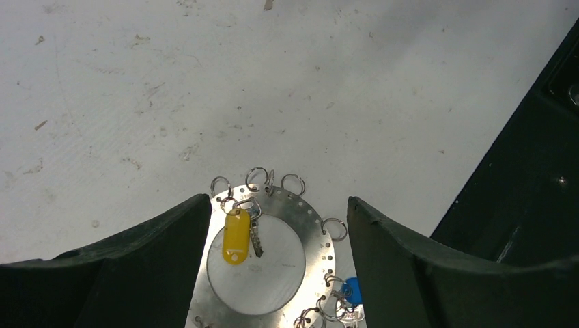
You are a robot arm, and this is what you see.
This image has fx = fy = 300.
direction to move the yellow-tagged key to reach the blue tag, left or right: right
Sliding the yellow-tagged key over to the blue tag would move it in the image in this vertical direction: down.
